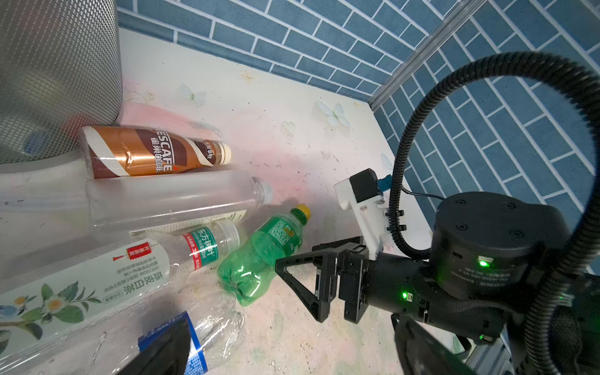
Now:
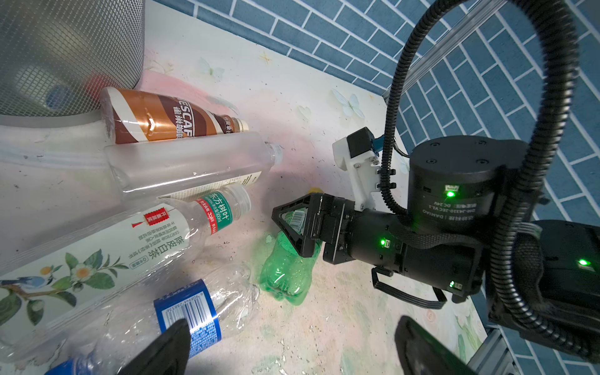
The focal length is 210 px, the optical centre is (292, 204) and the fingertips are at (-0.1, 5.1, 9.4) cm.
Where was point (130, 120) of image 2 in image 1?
[107, 156]
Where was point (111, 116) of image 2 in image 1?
[88, 154]
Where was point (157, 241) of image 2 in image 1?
[134, 276]
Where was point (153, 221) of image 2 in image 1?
[135, 255]
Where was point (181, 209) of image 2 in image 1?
[165, 244]
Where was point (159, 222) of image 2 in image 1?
[140, 256]
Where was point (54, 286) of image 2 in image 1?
[24, 316]
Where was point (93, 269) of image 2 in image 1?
[66, 302]
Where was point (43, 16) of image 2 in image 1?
[16, 68]
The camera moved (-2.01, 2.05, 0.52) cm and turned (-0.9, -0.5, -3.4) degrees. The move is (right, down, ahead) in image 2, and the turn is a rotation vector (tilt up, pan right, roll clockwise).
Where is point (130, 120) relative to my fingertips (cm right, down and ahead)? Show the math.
Match in image 1: (107, 156)
Lens distortion: small, but non-square pixels can throw off triangulation
Estimated depth ≈ 20.7 cm
Right of the camera ≈ -15.9 cm
Down from the camera ≈ -7.8 cm
From the fingertips = (right, down, depth) − fingertips = (-15.9, -7.8, 20.7) − (-0.1, 5.1, 9.4) = (-15.8, -12.9, 11.3) cm
Between the fingers? no
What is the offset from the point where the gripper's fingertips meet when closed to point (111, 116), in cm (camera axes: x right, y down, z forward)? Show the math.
Match in image 1: (88, 154)
Lens distortion: small, but non-square pixels can throw off triangulation
Estimated depth ≈ 20.1 cm
Right of the camera ≈ -17.2 cm
Down from the camera ≈ -8.0 cm
From the fingertips = (right, down, depth) − fingertips = (-17.2, -8.0, 20.1) − (-0.1, 5.1, 9.4) = (-17.1, -13.1, 10.7) cm
Between the fingers? no
